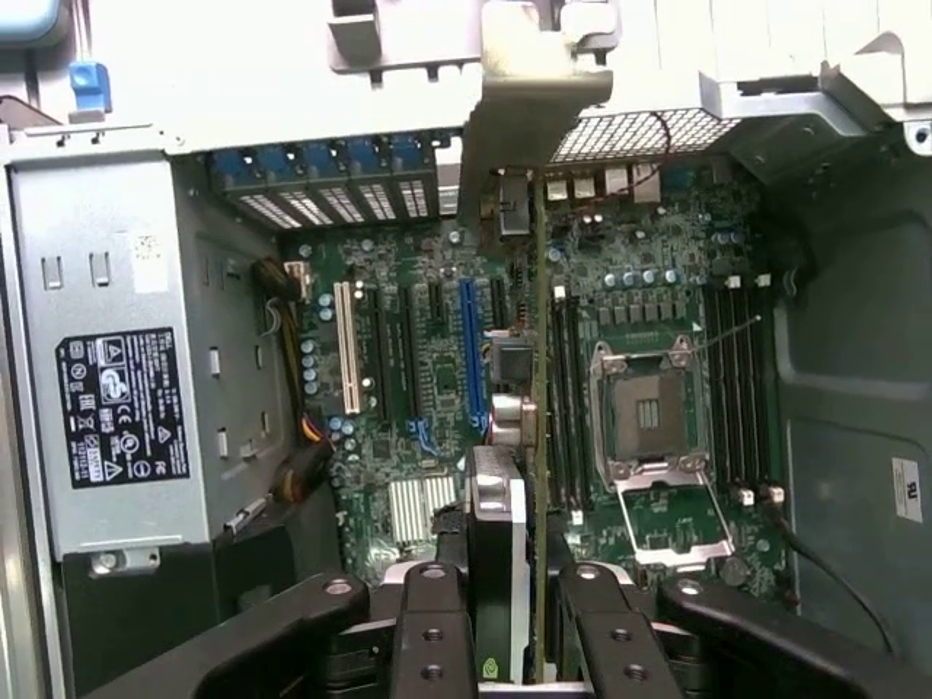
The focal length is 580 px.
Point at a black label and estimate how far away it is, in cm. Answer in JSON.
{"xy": [125, 408], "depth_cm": 23.9}
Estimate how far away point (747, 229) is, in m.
0.39
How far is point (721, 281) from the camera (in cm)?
37.7
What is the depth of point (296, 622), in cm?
9.0
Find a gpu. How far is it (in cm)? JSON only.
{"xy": [497, 526], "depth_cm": 12.1}
